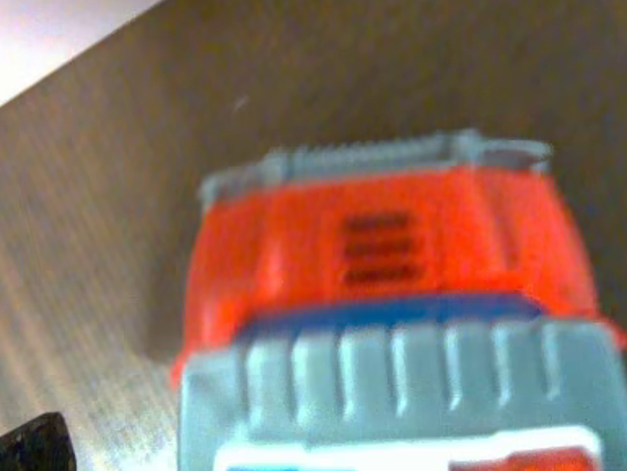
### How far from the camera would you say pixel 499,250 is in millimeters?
Relative to the camera, pixel 499,250 sits at a depth of 68 millimetres.

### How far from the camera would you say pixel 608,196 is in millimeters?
Relative to the camera, pixel 608,196 sits at a depth of 106 millimetres.

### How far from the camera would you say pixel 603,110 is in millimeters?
Relative to the camera, pixel 603,110 sits at a depth of 105 millimetres.

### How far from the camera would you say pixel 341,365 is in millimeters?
Relative to the camera, pixel 341,365 sits at a depth of 60 millimetres.

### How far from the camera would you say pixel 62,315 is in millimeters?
Relative to the camera, pixel 62,315 sits at a depth of 119 millimetres.

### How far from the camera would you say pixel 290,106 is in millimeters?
Relative to the camera, pixel 290,106 sits at a depth of 111 millimetres.

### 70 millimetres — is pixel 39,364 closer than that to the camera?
nope

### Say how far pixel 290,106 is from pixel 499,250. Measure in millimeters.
Straight-line distance, pixel 290,106 to pixel 499,250: 59 millimetres.

